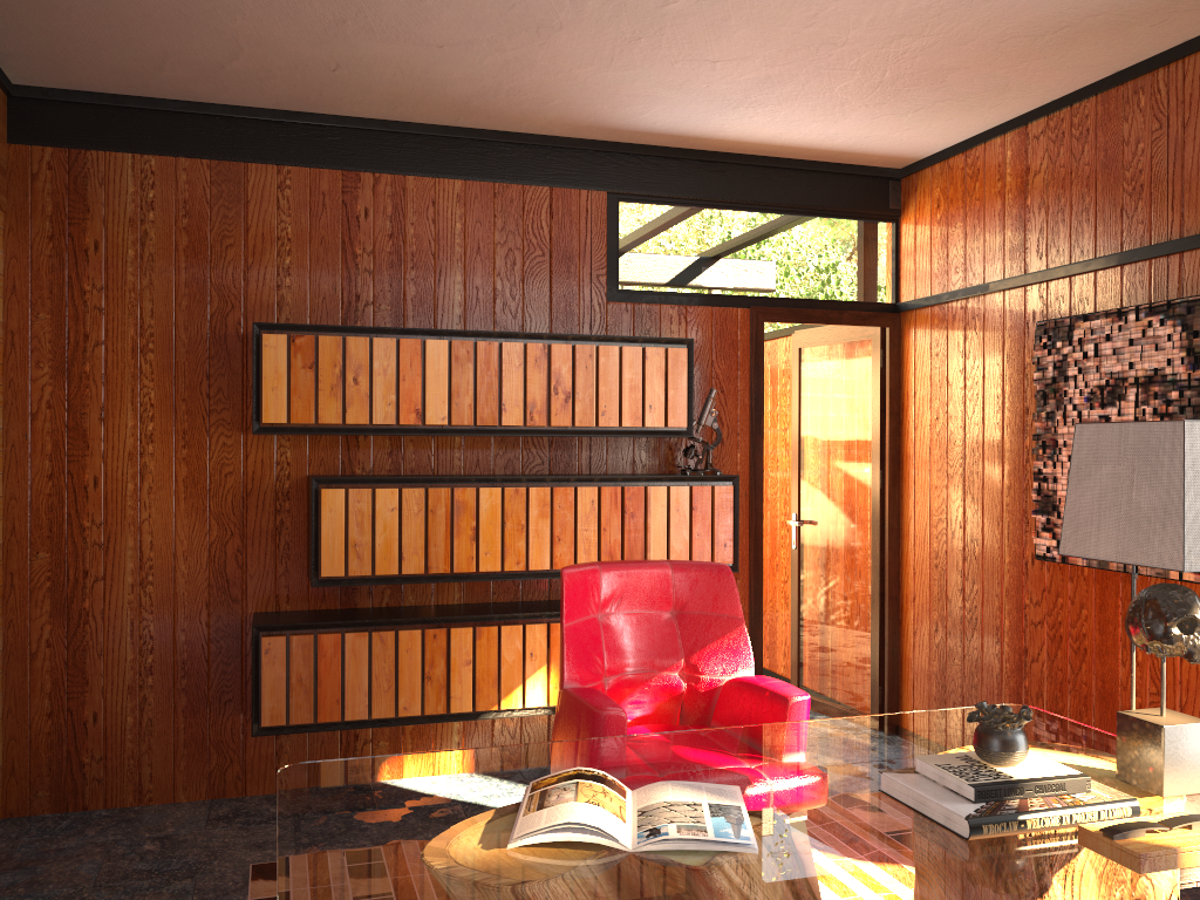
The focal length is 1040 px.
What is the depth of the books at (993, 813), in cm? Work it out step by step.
Endpoints: (881, 790), (1138, 800)
Actual span: about 48.8 cm
Apparent span = sqrt((1138 - 881)^2 + (800 - 790)^2) = 257 px
Distance from the camera = focal length * actual span / apparent span = 1040 * 48.8 / 257 = 197.5 cm
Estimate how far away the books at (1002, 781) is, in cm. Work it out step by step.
Endpoints: (923, 775), (1088, 775)
Actual span: about 31.6 cm
Apparent span = 1088 - 923 = 165 px
Distance from the camera = focal length * actual span / apparent span = 1040 * 31.6 / 165 = 199.2 cm
